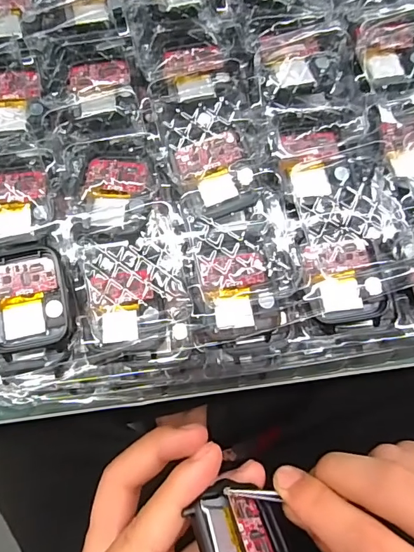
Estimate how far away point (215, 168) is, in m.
0.196
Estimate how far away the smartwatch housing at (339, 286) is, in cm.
19.8
